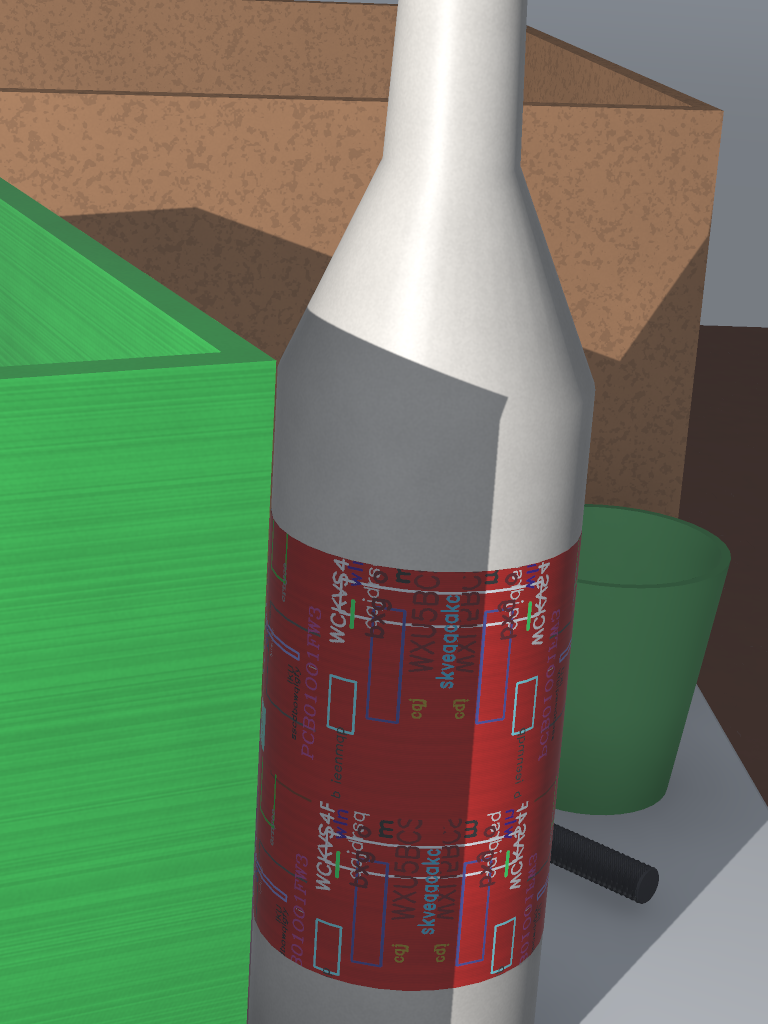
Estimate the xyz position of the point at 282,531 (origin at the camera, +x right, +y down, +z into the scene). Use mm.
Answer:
(-24, 5, 504)

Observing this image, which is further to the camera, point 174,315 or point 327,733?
point 327,733

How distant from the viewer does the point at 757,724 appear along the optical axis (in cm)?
305.5

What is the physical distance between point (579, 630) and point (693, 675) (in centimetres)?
4.9

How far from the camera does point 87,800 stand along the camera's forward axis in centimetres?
39.6

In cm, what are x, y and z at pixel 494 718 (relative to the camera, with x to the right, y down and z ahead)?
(2.6, 4.9, 50.1)

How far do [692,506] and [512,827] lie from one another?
349.4cm

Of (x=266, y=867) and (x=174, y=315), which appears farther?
(x=266, y=867)

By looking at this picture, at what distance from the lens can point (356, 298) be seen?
0.481 m

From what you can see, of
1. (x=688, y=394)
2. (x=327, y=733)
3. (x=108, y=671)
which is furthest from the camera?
(x=688, y=394)

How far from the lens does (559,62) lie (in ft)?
2.835

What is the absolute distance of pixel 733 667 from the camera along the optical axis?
10.658 feet

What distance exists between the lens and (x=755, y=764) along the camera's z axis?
9.609 ft

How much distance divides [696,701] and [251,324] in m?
0.227

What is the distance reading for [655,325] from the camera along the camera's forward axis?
2.430 feet

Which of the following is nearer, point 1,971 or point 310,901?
point 1,971

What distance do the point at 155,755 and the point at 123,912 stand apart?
0.108 feet

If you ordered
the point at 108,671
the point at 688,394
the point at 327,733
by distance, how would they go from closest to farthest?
the point at 108,671, the point at 327,733, the point at 688,394

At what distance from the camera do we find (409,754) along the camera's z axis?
499 millimetres

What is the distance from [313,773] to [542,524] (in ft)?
0.271

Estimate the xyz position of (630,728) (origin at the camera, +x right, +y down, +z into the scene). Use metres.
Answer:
(0.080, 0.070, 0.689)

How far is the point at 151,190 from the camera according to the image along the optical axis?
26.96 inches

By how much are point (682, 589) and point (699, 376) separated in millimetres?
4238
